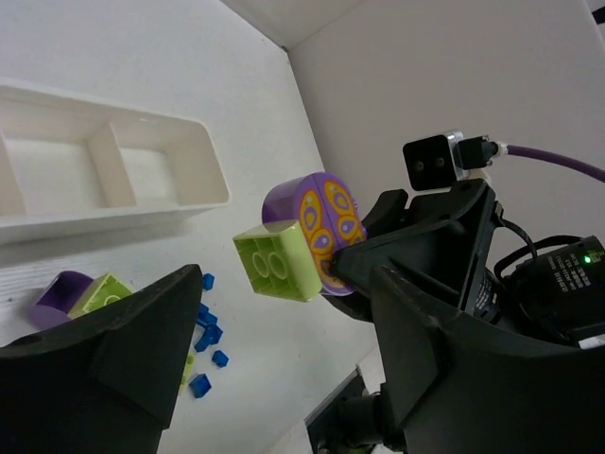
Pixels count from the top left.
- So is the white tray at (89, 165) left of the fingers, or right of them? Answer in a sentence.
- That's left.
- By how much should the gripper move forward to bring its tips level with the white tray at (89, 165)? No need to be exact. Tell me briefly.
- About 170 mm, forward only.
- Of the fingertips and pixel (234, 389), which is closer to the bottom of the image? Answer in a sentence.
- Pixel (234, 389) is nearer the bottom of the image than the fingertips.
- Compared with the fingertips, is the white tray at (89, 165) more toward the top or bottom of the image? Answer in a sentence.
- The white tray at (89, 165) is closer to the top edge than the fingertips.
